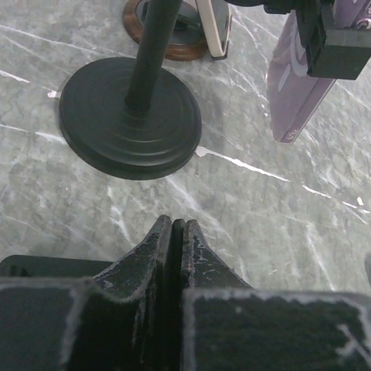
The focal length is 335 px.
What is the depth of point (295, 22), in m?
0.20
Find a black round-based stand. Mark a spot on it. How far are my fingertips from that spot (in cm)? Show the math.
Where the fingertips would meet: at (181, 226), depth ≈ 14.9 cm
Black round-based stand: at (130, 116), depth ≈ 25.2 cm
Ahead = object depth - fingertip depth = 25.2 - 14.9 = 10.3 cm
Right of the fingertips ≈ -4.2 cm
Down from the fingertips ≈ -7.1 cm
Straight-line distance = sqrt(ahead^2 + right^2 + down^2) = sqrt(10.3^2 + (-4.2)^2 + (-7.1)^2) = 13.2 cm
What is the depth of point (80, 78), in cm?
25.5
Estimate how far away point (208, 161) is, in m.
0.28
